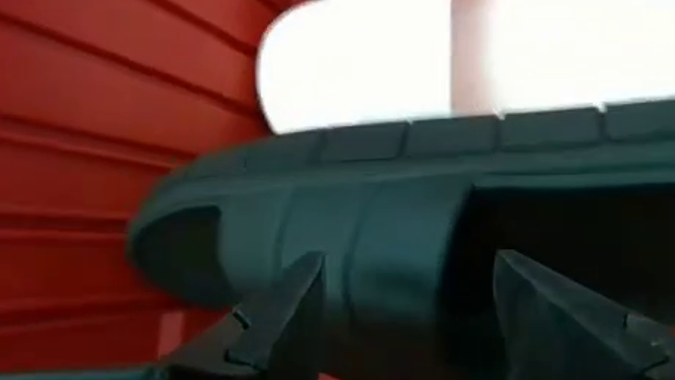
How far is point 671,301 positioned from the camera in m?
0.143

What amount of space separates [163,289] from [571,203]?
17.1 cm

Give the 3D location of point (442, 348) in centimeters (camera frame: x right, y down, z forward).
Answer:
(2.9, 4.4, 12.9)

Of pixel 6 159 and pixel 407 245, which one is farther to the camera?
pixel 6 159

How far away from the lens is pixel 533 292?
0.270ft

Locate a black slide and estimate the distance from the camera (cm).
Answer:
(379, 232), 13.1 cm

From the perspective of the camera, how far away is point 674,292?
5.48 inches

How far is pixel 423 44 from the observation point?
0.546ft

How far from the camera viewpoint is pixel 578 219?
0.125 meters

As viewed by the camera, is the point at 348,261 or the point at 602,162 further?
the point at 348,261

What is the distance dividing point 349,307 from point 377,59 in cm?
9.7

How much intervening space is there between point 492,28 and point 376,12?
0.150 feet

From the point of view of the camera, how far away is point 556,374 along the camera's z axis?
7.5 centimetres

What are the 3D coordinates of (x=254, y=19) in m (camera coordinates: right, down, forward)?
(-0.045, -0.093, 0.262)

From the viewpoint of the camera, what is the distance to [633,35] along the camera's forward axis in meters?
0.162

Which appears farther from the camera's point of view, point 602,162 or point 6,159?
point 6,159

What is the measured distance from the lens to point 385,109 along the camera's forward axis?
0.589 feet

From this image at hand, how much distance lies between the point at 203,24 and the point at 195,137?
0.056 meters
